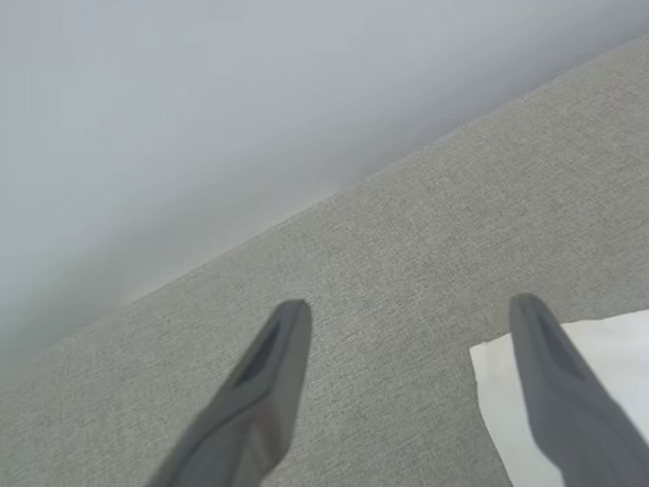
Given the point at 332,472 and the point at 100,154, the farther one from the lens is the point at 100,154.
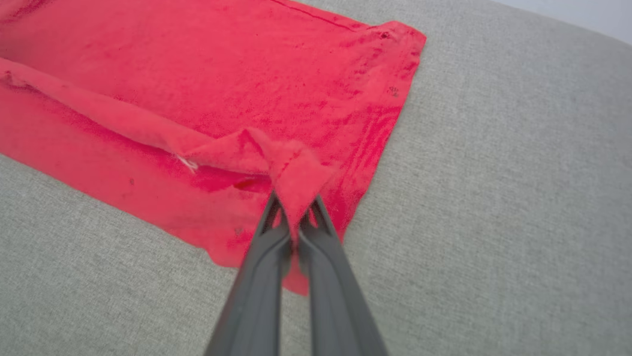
Given the point at 49,56 and the point at 87,253, the farther one from the lens is the point at 49,56.
